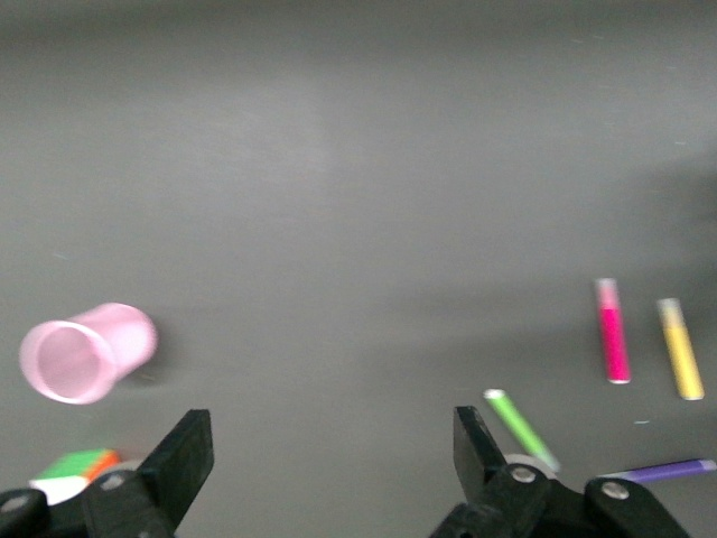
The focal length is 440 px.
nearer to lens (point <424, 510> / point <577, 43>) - point <577, 43>
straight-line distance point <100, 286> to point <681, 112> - 28.3 inches
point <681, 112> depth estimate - 19.0 inches
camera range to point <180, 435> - 5.1 inches
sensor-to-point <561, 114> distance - 19.2 inches
